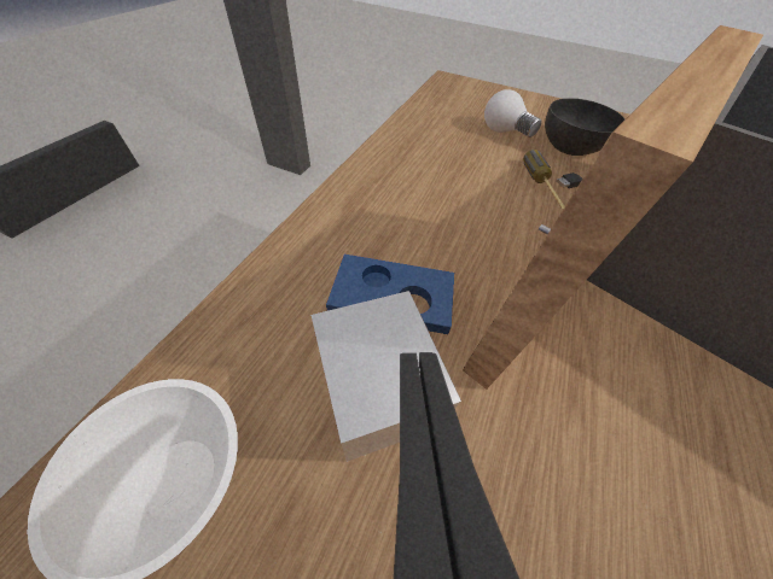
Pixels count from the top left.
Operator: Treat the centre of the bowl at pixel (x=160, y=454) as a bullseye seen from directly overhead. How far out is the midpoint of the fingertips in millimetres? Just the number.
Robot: 134
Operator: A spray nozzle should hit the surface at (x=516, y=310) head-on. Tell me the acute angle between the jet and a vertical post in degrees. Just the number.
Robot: 90
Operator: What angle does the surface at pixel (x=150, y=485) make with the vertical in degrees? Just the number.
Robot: 90
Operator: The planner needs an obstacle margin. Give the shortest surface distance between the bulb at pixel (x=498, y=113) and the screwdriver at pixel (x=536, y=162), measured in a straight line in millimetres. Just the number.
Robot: 37
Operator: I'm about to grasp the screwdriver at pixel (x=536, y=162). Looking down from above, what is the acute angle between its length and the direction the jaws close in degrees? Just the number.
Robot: 86
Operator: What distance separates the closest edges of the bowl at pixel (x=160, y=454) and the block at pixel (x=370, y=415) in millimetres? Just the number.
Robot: 53
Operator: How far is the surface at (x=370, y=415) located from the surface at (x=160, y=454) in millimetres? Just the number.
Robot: 143
